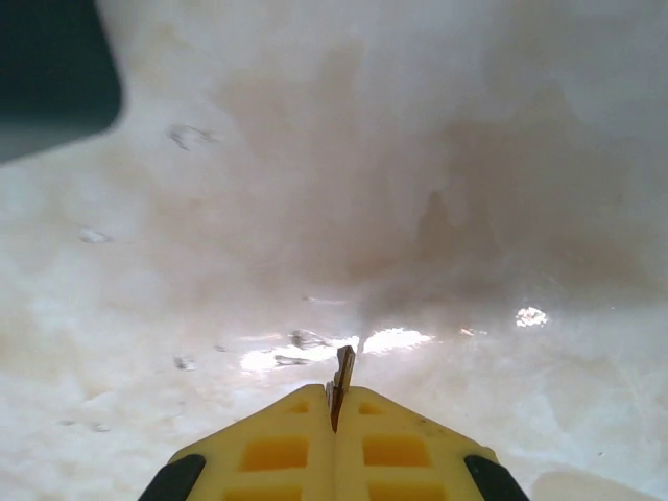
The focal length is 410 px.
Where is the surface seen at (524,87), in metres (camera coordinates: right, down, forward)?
(0.046, -0.041, 0.098)

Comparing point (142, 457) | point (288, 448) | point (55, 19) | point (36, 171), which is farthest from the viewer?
point (142, 457)

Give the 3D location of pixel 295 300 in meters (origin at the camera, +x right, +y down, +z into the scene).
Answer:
(-0.012, 0.014, 0.128)

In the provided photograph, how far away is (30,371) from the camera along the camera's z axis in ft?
0.540

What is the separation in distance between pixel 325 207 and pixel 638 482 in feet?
0.396

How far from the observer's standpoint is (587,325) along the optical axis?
0.110m

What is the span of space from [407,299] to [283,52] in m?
0.076

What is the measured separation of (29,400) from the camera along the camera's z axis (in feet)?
0.556

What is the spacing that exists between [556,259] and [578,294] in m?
0.012

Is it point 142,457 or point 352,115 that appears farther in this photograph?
point 142,457

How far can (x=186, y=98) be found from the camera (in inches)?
4.68

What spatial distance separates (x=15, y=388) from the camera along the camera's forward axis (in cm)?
17.0

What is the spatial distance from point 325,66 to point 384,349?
82 millimetres

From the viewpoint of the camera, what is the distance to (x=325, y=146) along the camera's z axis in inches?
4.46

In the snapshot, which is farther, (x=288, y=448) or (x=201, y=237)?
(x=201, y=237)

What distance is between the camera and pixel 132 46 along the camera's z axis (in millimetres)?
119

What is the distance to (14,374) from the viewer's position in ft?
0.549
